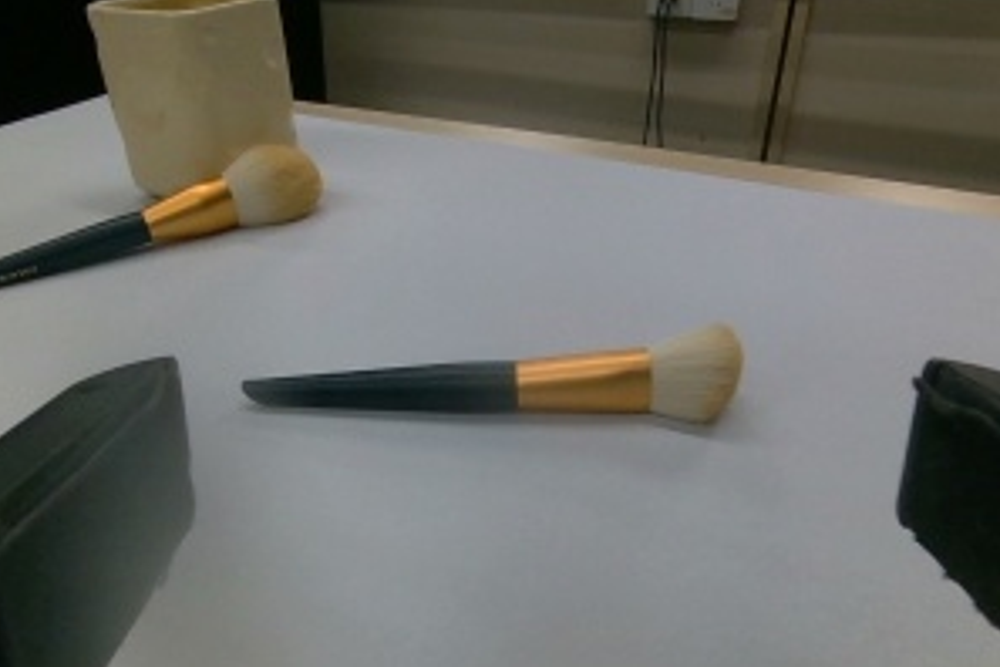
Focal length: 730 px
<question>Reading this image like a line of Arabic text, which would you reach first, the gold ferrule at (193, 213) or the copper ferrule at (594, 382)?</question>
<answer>the copper ferrule</answer>
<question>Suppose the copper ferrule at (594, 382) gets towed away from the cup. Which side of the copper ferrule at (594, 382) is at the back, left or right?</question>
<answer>left</answer>
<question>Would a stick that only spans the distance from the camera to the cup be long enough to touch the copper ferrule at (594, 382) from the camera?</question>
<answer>yes</answer>
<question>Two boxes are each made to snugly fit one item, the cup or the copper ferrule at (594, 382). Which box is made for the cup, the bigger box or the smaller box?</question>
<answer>the bigger box</answer>
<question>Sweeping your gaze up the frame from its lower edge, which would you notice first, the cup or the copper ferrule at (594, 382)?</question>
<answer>the copper ferrule</answer>
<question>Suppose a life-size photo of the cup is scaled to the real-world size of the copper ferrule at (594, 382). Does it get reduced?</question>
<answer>yes</answer>
